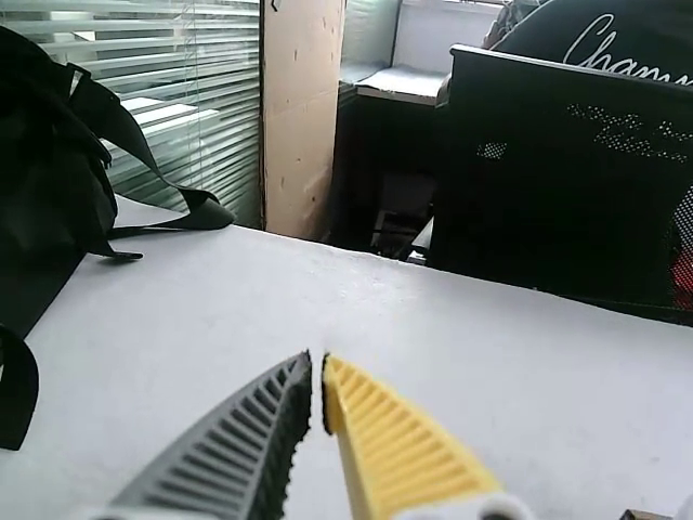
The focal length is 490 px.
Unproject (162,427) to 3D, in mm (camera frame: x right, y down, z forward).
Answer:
(-110, 99, 293)

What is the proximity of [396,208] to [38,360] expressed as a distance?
172.1 cm

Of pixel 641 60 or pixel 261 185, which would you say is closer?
pixel 641 60

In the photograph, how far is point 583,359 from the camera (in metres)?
0.393

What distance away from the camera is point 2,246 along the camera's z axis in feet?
1.185

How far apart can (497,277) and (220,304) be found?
1.270ft

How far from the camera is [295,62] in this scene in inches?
42.72

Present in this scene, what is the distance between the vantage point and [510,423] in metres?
0.324

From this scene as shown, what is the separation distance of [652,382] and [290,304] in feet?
0.953

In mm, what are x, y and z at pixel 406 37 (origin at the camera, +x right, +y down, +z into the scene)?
(245, -919, 2010)

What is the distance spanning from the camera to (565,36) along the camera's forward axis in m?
0.723

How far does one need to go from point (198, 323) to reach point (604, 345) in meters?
0.335

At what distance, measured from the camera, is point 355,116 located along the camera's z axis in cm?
164.6

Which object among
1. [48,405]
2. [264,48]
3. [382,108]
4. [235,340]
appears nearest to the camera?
[48,405]

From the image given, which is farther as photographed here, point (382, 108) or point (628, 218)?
point (382, 108)

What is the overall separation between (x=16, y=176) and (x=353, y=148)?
54.43 inches

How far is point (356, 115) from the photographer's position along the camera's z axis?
165.7 cm

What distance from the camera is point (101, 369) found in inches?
12.97

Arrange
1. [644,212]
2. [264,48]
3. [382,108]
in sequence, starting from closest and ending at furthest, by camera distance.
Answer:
1. [644,212]
2. [264,48]
3. [382,108]

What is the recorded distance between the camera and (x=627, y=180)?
1.693 ft

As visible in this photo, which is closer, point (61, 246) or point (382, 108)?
point (61, 246)

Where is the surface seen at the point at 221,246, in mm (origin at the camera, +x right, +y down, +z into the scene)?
(-128, -15, 497)

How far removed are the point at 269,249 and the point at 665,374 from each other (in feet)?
1.195
